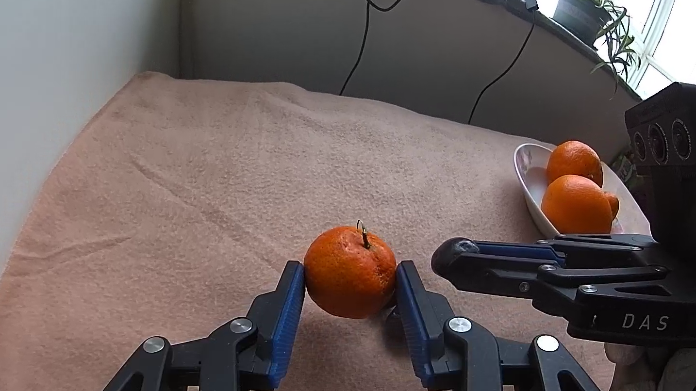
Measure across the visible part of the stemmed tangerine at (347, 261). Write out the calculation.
Real size: about 4.0 cm
Edge pixels: (337, 226), (364, 319)
Size in pixels = sqrt((364 - 337)^2 + (319 - 226)^2) = 97 px
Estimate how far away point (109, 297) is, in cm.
10.9
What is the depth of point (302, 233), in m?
0.177
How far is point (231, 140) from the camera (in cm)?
21.7
